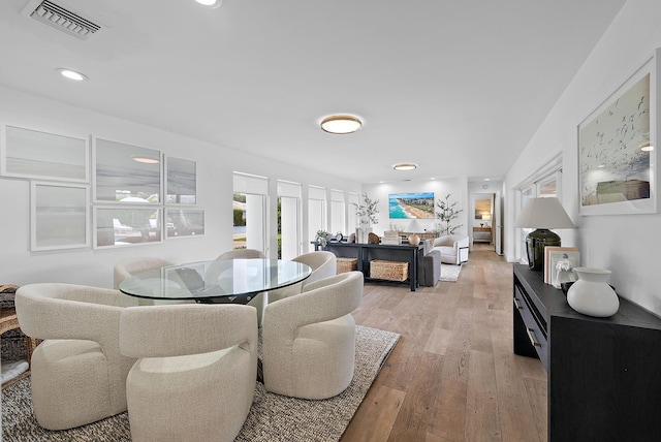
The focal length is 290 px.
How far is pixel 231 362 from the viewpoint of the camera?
163 cm

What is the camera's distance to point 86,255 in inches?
118

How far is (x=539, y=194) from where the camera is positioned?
4.77 meters

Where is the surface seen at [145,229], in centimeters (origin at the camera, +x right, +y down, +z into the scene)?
(-222, 11, 352)

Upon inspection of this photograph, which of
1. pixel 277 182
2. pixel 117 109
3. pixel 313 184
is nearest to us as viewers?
pixel 117 109

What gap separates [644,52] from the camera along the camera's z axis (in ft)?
4.68

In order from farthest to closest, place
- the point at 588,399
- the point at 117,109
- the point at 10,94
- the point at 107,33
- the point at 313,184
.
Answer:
1. the point at 313,184
2. the point at 117,109
3. the point at 10,94
4. the point at 107,33
5. the point at 588,399

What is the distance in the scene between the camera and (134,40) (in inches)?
75.3

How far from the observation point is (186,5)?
5.27 feet

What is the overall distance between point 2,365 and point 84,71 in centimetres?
237

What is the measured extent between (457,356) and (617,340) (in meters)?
1.45

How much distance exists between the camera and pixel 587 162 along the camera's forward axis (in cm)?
203

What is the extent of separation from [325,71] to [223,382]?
2.24 metres

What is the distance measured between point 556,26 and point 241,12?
1.90m

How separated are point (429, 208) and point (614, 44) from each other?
7.54 m

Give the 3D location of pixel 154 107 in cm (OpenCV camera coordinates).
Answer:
(-182, -117, 304)

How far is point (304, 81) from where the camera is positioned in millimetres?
2467

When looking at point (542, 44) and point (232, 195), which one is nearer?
point (542, 44)

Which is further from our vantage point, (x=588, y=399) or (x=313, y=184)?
(x=313, y=184)

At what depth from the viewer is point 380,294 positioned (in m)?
4.57

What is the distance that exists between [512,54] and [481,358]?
2409 millimetres

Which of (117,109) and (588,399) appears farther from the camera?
(117,109)

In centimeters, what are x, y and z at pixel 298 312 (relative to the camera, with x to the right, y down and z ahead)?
(-20, 58, 187)
